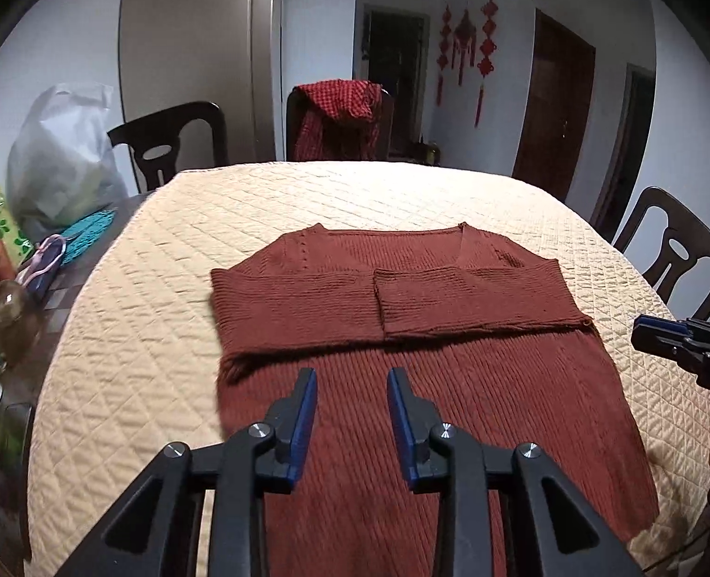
(1) Let me know the depth of the spot at (484, 142). Use centimeters. Digits only.
Solution: 224.7
(2) Depth comparison between the spot at (259, 352) and the spot at (525, 277): which is farther?
Solution: spot at (525, 277)
(3) Point to a rust sweater, then give the depth in centimeters. Not visible? Then just say "skip".
Solution: (455, 384), 18.5 centimeters
